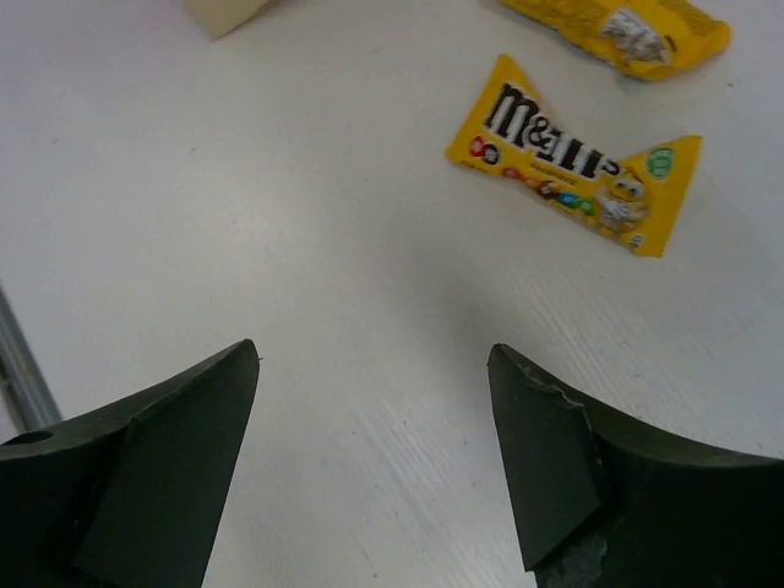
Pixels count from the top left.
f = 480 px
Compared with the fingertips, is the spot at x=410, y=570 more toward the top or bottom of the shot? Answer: bottom
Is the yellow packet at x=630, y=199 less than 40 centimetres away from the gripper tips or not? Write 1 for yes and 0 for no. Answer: 1
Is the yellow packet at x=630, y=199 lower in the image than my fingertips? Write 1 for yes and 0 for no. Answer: 0
